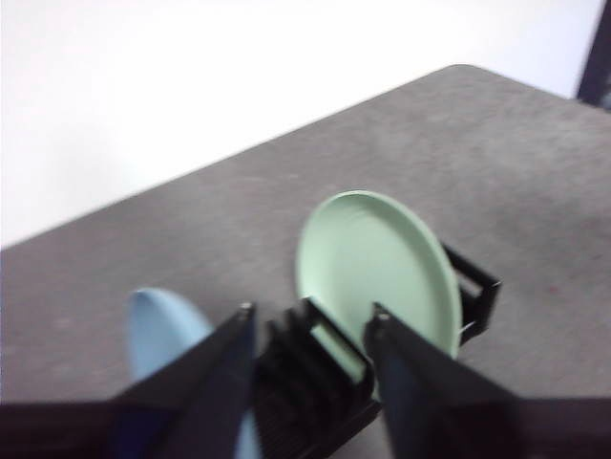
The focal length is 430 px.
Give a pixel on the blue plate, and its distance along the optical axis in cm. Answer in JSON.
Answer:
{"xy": [155, 330], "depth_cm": 38.1}

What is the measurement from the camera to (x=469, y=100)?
2.838 ft

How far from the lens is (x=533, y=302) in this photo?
0.51 metres

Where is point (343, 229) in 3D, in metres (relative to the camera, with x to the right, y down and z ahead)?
(0.032, 0.000, 0.453)

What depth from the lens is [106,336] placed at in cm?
52.1

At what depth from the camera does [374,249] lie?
43.7cm

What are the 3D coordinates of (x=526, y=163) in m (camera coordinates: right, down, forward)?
(0.346, -0.109, 0.707)

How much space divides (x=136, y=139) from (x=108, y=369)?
363 millimetres

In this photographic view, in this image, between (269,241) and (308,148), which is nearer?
(269,241)

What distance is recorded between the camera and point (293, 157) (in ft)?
2.51

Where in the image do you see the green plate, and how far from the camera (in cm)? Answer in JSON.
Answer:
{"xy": [374, 267], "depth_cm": 43.9}

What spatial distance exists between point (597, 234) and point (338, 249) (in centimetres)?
37.0

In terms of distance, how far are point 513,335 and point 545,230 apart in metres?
0.19

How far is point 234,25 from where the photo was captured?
2.250ft

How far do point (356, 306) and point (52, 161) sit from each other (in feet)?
1.62

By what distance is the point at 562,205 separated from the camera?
2.058 feet

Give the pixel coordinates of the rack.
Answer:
[474,283]

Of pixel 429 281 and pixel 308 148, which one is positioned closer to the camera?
pixel 429 281

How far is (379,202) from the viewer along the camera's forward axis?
16.30 inches

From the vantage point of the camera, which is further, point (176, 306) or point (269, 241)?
point (269, 241)
